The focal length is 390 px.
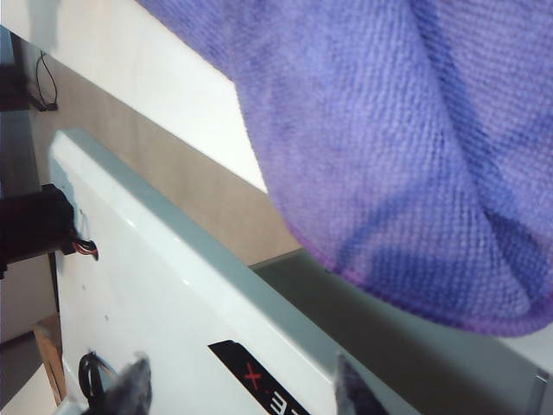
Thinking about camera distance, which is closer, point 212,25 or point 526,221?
point 526,221

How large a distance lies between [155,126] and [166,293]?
0.383 feet

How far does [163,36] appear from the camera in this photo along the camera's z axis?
8.00 inches

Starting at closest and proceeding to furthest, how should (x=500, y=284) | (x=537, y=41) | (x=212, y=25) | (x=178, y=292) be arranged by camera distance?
(x=537, y=41) < (x=500, y=284) < (x=212, y=25) < (x=178, y=292)

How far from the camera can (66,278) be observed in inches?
17.14

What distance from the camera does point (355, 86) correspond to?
4.95 inches

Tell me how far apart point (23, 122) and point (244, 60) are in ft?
10.48

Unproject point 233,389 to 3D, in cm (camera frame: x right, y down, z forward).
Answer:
(-2.9, 11.3, 24.4)

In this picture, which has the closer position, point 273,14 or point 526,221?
point 526,221

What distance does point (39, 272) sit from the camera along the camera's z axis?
314.5cm

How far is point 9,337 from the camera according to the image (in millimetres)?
3196

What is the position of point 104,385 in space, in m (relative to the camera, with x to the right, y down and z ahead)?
(-0.190, 0.192, 0.424)

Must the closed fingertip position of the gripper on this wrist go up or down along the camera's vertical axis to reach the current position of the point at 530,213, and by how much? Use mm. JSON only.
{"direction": "up", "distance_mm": 35}

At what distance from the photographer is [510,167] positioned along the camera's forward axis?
0.340ft

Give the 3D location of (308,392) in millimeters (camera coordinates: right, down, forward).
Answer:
(14, 93, 197)

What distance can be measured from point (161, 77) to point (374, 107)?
0.14 m

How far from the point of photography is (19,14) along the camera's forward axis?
0.34 metres

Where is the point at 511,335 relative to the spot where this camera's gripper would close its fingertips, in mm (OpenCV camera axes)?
(76, 1, 20)

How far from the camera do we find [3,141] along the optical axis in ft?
9.04

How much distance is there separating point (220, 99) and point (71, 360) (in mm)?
473

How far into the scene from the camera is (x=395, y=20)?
0.11 m

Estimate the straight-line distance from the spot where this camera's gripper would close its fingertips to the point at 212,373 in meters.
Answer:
0.18

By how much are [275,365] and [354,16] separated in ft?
0.56

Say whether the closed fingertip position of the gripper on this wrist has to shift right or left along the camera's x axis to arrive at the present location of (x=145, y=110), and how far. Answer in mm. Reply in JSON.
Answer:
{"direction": "left", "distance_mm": 72}

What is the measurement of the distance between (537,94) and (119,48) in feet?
0.73

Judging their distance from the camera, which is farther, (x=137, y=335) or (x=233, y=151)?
(x=137, y=335)

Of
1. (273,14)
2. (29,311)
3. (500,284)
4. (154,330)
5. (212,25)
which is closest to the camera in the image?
(500,284)
